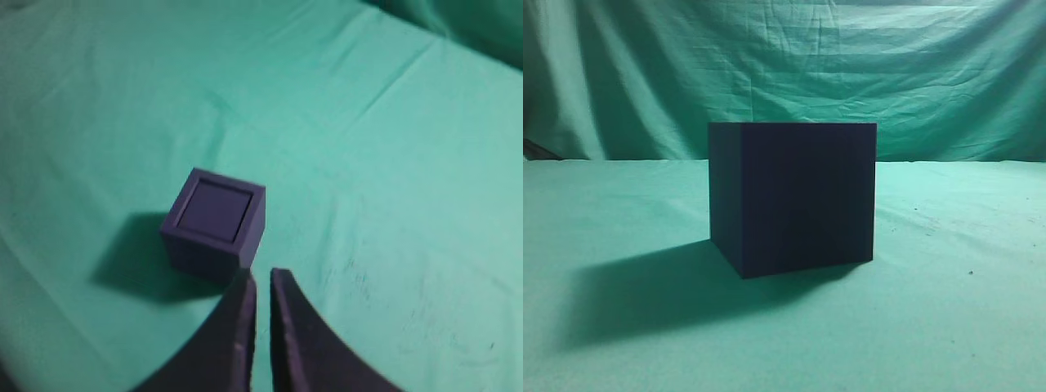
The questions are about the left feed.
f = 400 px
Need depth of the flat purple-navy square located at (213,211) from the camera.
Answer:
384 mm
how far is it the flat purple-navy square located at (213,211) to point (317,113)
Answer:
264 mm
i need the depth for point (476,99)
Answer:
593 mm
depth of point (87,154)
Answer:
530 mm
